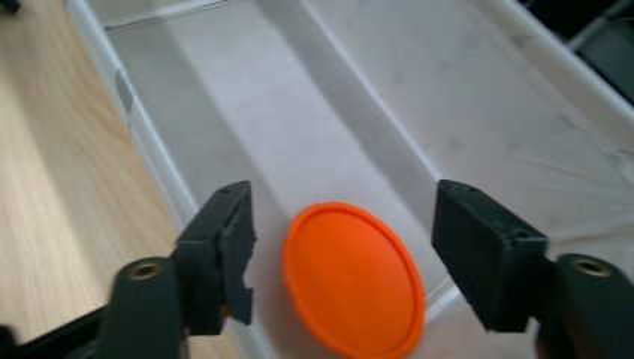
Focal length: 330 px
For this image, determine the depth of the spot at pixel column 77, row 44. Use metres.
0.366 m.
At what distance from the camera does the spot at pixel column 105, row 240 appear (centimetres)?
29.2 cm.
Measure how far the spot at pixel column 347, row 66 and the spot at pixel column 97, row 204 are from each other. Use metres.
0.325 m.
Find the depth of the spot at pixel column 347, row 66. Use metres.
0.428 m.
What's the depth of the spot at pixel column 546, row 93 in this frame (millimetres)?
253 mm.
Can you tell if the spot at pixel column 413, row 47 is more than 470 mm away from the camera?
No.
